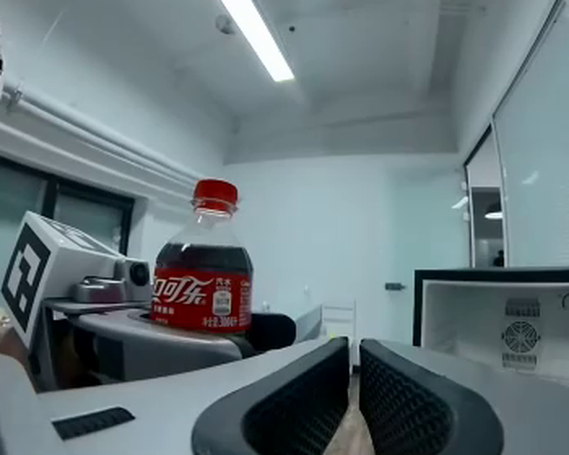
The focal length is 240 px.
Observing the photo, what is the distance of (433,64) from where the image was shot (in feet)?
6.41

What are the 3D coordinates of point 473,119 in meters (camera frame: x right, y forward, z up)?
(1.583, 1.580, 0.955)

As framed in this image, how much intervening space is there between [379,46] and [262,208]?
2204 millimetres

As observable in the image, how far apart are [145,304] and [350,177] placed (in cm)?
260.9

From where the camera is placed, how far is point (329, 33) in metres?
1.94

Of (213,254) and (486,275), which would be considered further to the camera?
(486,275)

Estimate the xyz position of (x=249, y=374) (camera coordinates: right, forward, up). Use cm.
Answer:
(-1.3, 7.6, -4.8)

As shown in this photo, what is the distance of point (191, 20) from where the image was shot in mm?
1839

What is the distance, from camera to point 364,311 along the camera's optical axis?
2325mm

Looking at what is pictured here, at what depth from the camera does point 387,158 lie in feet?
8.00

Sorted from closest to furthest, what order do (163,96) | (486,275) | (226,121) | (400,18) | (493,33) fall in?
(486,275) < (493,33) < (400,18) < (163,96) < (226,121)

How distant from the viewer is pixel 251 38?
1.49m

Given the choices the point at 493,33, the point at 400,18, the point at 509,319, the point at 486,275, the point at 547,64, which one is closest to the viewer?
the point at 486,275

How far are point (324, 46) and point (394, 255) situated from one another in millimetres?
2256

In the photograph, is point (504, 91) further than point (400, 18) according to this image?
No

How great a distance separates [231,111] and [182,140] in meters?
0.92

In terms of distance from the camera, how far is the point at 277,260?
9.202ft

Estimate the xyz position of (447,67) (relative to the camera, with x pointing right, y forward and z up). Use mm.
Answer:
(1647, 1923, 1750)

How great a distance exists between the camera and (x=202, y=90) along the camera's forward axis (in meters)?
2.79

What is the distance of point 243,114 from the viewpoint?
3.28 m

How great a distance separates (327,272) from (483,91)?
222.2 cm

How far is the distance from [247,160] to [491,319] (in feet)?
10.27

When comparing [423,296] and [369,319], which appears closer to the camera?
[423,296]
